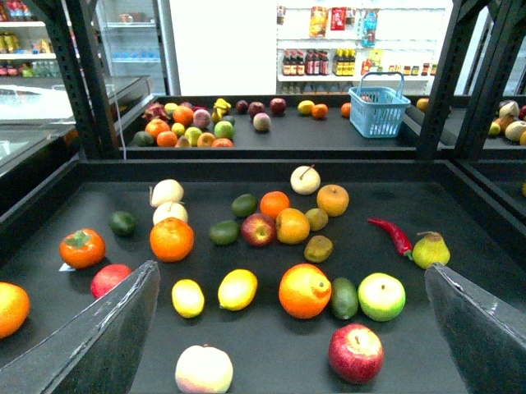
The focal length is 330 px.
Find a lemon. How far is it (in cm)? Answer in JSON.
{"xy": [236, 291], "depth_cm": 59.7}
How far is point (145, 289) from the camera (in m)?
0.09
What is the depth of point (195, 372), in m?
0.45
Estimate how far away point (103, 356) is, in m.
0.07
